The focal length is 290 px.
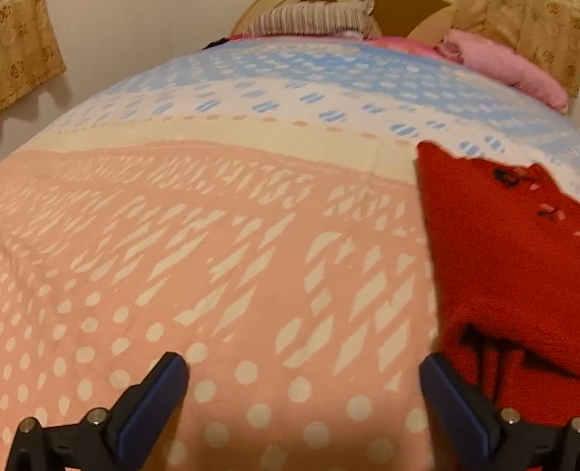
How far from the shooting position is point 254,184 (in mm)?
193

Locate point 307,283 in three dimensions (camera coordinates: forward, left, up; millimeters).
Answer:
(134, -8, -23)

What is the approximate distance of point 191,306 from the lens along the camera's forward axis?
128 mm

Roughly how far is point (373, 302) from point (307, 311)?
0.100ft

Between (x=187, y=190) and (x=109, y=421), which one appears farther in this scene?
(x=187, y=190)

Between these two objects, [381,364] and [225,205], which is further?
[225,205]

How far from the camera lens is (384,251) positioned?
0.15 m

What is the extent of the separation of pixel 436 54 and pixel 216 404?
1.42 meters

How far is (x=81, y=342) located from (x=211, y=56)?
2.846ft

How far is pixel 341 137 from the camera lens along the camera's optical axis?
0.801ft

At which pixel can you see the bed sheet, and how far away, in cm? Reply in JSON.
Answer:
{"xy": [169, 257], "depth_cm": 15.1}

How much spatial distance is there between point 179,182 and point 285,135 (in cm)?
10.2

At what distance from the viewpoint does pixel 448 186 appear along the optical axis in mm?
161

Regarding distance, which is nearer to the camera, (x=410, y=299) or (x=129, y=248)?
(x=410, y=299)

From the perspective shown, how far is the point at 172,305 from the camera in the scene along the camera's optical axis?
0.13 m

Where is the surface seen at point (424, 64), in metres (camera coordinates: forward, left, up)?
(0.658, -0.375, 0.509)

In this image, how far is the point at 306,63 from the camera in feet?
1.78

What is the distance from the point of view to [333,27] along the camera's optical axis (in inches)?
42.17

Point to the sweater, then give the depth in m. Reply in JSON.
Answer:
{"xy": [544, 291], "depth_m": 0.095}
